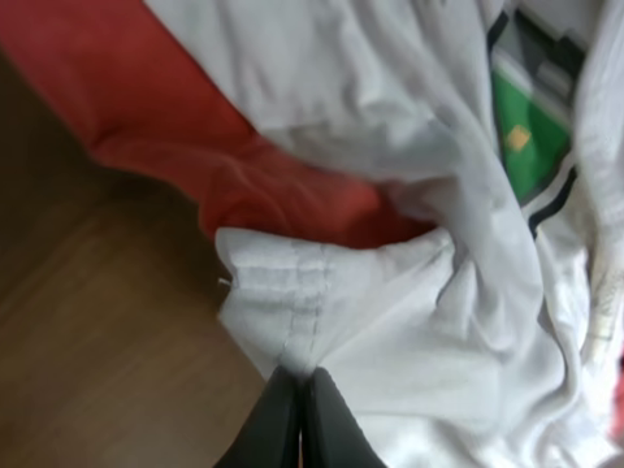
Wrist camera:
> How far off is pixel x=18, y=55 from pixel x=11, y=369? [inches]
7.2 in
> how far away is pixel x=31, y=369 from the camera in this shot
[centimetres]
25.0 cm
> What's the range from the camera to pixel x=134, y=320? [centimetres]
24.6 cm
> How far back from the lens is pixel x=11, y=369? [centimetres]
24.9 cm
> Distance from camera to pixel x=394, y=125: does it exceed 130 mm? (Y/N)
Y
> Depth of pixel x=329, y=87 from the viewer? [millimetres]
217 mm
